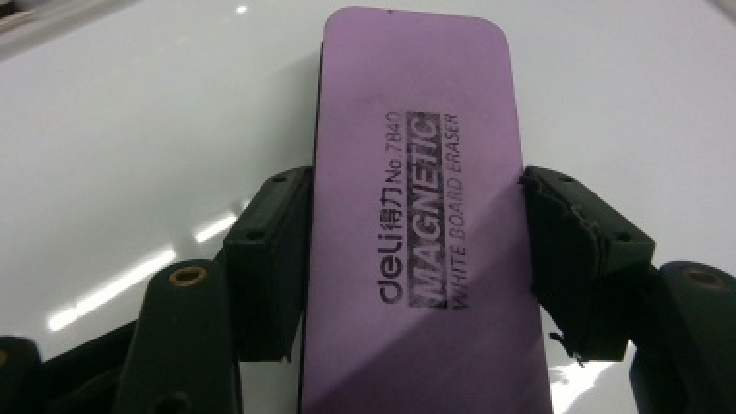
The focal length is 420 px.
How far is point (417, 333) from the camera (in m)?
0.08
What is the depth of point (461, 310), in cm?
8.1
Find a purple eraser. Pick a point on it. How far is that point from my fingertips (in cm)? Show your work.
Where the fingertips would meet: at (413, 214), depth ≈ 11.4 cm
Purple eraser: at (425, 333), depth ≈ 7.9 cm
Forward = object depth - fingertip depth = 7.9 - 11.4 = -3.5 cm
Right of the fingertips ≈ -0.1 cm
Down from the fingertips ≈ 2.0 cm
Total distance = √(forward² + right² + down²) = √((-3.5)² + (-0.1)² + 2.0²) = 4.0 cm
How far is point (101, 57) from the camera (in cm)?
13.5
